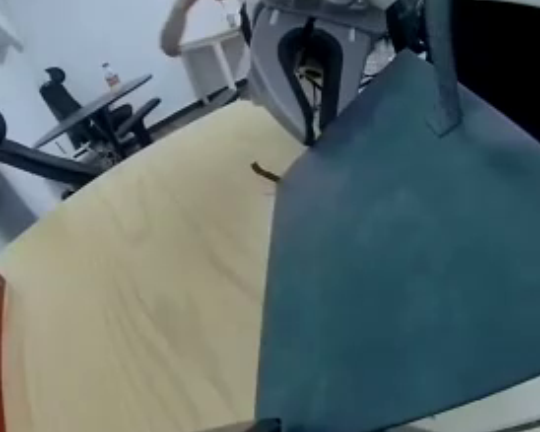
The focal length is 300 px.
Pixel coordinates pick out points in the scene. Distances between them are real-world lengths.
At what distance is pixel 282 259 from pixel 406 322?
8.7 cm

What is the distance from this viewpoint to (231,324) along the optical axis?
6.96 inches

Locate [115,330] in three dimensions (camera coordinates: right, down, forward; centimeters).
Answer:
(-11.7, 8.0, 20.2)

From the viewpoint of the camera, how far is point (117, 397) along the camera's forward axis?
159mm

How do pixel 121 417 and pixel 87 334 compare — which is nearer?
pixel 121 417

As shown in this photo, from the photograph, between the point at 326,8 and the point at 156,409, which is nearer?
the point at 156,409

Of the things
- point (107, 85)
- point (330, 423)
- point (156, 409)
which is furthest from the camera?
point (107, 85)

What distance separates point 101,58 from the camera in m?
2.77

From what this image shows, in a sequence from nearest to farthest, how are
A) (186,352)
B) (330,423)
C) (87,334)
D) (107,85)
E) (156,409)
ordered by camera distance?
(330,423) < (156,409) < (186,352) < (87,334) < (107,85)

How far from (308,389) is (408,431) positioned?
4.2 centimetres

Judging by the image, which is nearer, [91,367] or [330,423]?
[330,423]

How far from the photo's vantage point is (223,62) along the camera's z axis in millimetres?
2614

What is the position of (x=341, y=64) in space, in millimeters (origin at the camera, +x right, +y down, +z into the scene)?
(53, -123, 227)

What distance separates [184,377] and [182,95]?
3.38 metres

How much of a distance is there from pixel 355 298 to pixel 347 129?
11.3 cm

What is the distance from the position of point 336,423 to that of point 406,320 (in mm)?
45

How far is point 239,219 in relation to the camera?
25.8 centimetres

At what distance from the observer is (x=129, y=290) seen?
0.757 feet

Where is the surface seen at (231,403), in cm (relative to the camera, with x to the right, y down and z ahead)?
(-2.3, 9.7, 13.7)

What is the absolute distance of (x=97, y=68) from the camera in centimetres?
278.7

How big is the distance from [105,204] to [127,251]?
13.5 centimetres

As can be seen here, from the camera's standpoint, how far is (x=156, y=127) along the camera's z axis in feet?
9.85

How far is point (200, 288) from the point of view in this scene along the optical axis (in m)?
0.21
